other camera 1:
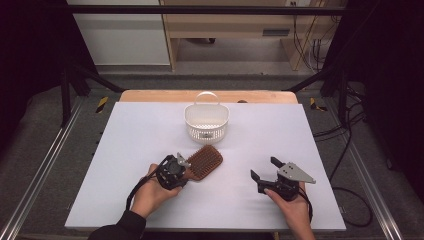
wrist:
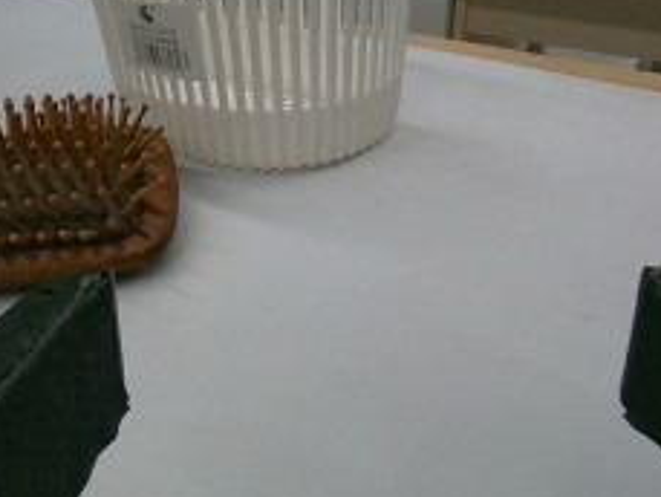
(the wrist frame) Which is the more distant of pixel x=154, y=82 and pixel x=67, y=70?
pixel x=67, y=70
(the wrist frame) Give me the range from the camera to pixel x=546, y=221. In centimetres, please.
25
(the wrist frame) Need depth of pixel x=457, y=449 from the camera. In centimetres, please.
16
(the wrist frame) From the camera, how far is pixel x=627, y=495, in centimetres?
15
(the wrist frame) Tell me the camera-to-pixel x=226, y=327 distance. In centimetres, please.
20
